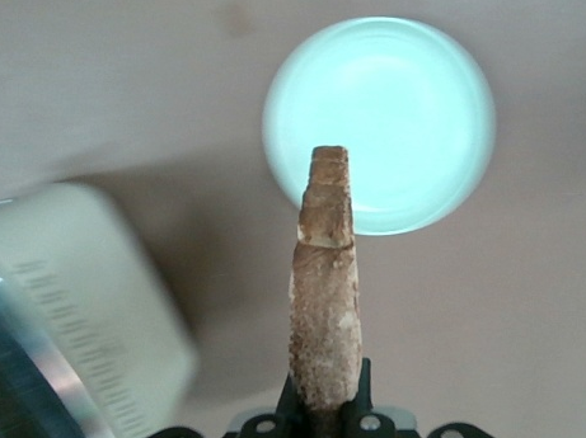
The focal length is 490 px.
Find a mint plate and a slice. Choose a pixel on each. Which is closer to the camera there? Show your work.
Mint plate: at (379, 126), depth ≈ 46.7 cm
Slice: at (326, 297), depth ≈ 13.7 cm
Compare the depths: 13.7 < 46.7
Answer: slice
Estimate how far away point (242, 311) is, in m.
0.525
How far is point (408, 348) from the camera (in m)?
0.547
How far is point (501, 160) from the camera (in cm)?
48.9
